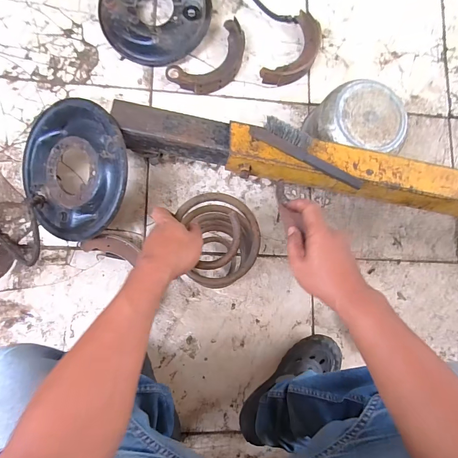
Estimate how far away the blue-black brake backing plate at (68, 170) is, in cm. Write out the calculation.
Edge pixels: (75, 98), (75, 242)
Physical span across the view ≈ 29.4 cm
Span in the image = 242 - 98 = 144 px
Focal length ≈ 320 px
Distance from the camera = focal length * physical span / span in the image = 320 * 29.4 / 144 = 65.3 cm
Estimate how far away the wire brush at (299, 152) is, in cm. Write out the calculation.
Edge pixels: (250, 126), (362, 182)
Physical span across the view ≈ 23.9 cm
Span in the image = sqrt((362 - 250)^2 + (182 - 126)^2) = 125 px
Distance from the camera = focal length * physical span / span in the image = 320 * 23.9 / 125 = 61.2 cm
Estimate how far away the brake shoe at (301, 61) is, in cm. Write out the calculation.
Edge pixels: (311, 14), (264, 83)
Physical span across the view ≈ 21.8 cm
Span in the image = sqrt((311 - 264)^2 + (83 - 14)^2) = 83 px
Distance from the camera = focal length * physical span / span in the image = 320 * 21.8 / 83 = 84.0 cm
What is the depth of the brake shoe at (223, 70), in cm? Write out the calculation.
Edge pixels: (168, 80), (239, 24)
Physical span across the view ≈ 22.8 cm
Span in the image = sqrt((239 - 168)^2 + (80 - 24)^2) = 90 px
Distance from the camera = focal length * physical span / span in the image = 320 * 22.8 / 90 = 81.1 cm
